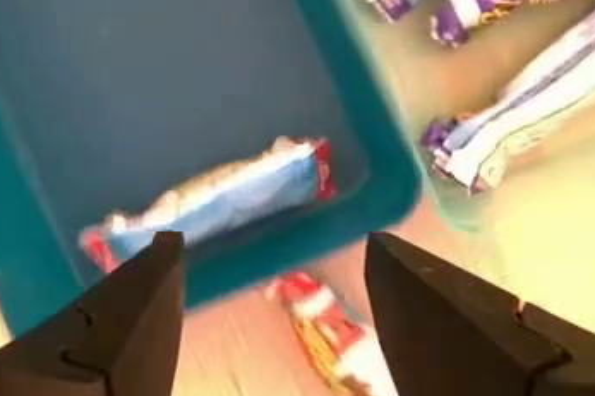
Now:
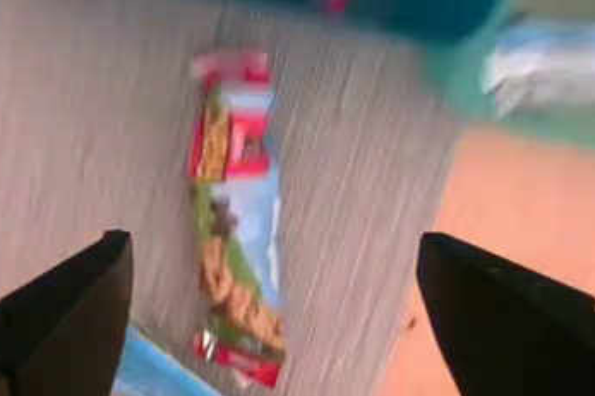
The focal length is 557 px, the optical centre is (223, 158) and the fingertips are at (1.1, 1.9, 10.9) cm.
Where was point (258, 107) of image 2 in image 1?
[324, 303]
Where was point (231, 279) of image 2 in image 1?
out of view
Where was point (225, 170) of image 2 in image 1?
[335, 353]
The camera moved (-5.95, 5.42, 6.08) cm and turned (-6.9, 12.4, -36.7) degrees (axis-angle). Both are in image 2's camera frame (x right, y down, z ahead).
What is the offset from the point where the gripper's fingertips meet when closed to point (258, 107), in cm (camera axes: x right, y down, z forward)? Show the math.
Match in image 1: (324, 303)
Lens distortion: small
Corrected for the turn = (324, 303) rotated by (6.9, -12.4, 36.7) degrees = (126, 231)
Parallax in x = 126 − 258 = -132 px
Pixels from centre = 126 − 223 = -97 px
Depth = (focal length × move right − pixels from centre × move ahead) ÷ parallax = (557 × (-5.95) − (-97) × 6.08) ÷ (-132) = (-3314.15 − (-589.76)) ÷ (-132) = -2724.39 ÷ (-132) = 20.6 cm
Right of the camera = (x − centre x) × depth ÷ focal length = (258 − 223) × 20.6 ÷ 557 = 1.3 cm
Down from the camera = (y − centre y) × depth ÷ focal length = (107 − 158) × 20.6 ÷ 557 = -1.9 cm
Offset = (right, down, depth) − fingertips = (1.3, -1.9, 20.6) − (1.1, 1.9, 10.9) = (0.2, -3.8, 9.7) cm
If I closed now, would that point be between the fingertips? no
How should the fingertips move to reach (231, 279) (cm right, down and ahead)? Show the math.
Match in image 1: out of view, so can't triangulate
Depth ≈ 21.6 cm
Right of the camera = (x − centre x) × depth ÷ focal length = (231 − 223) × 21.6 ÷ 557 = 0.3 cm
Down from the camera = (y − centre y) × depth ÷ focal length = (279 − 158) × 21.6 ÷ 557 = 4.7 cm
Offset = (right, down, depth) − fingertips = (0.3, 4.7, 21.6) − (1.1, 1.9, 10.9) = (-0.8, 2.8, 10.7) cm
If I closed now, would that point be between the fingertips? no
